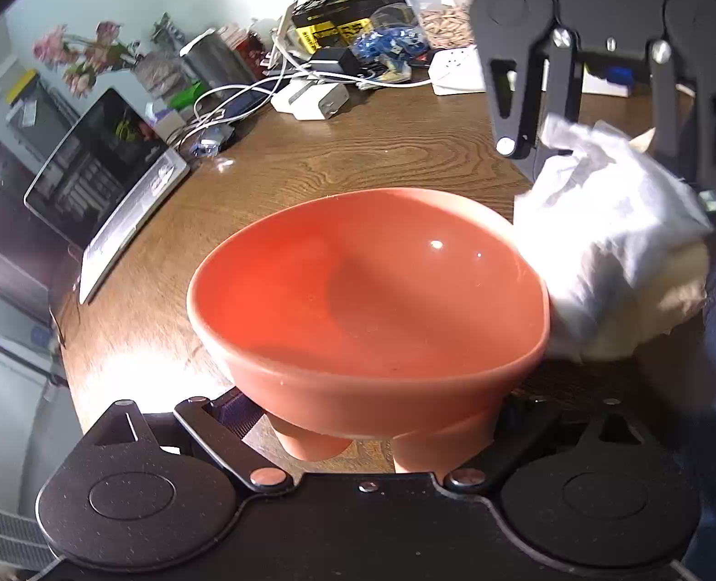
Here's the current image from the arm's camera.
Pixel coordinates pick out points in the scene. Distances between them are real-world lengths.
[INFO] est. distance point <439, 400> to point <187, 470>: 5.7 centimetres
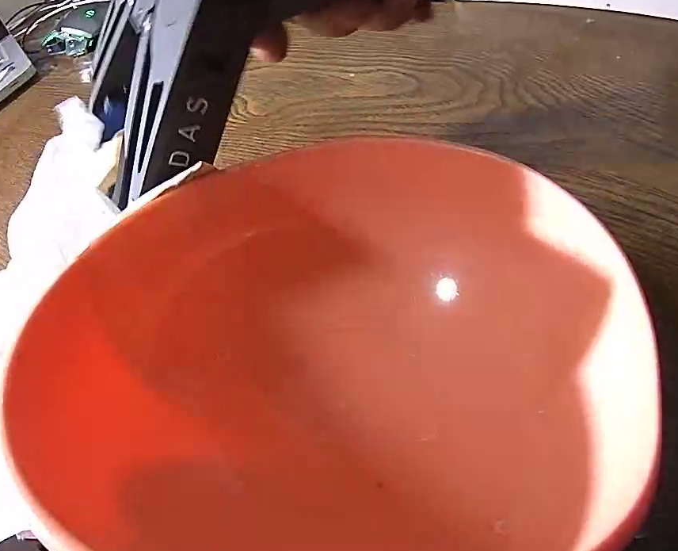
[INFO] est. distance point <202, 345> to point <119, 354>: 2.3 centimetres
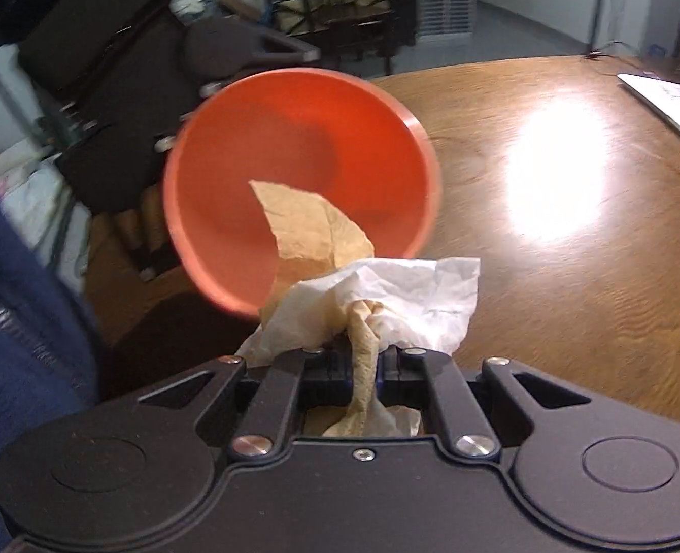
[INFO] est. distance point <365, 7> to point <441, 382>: 272.1 centimetres
